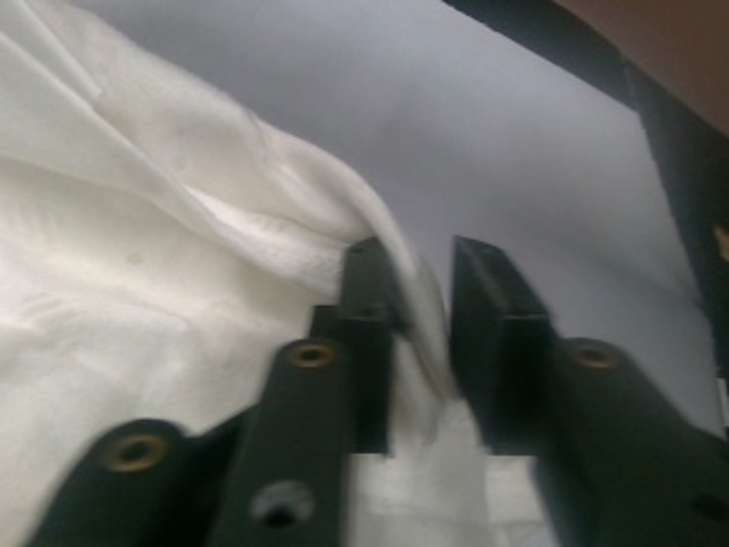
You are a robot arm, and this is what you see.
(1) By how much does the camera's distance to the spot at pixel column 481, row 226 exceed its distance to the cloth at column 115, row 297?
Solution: around 0.085 meters
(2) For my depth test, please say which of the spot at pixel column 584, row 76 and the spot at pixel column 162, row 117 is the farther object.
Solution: the spot at pixel column 584, row 76
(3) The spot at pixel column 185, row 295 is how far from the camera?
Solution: around 0.093 meters
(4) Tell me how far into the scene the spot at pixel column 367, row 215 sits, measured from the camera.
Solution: around 0.101 meters
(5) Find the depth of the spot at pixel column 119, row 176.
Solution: around 0.094 meters
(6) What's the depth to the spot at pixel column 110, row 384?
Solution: around 0.084 meters
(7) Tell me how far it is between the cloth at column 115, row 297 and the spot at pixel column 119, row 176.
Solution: around 0.023 meters
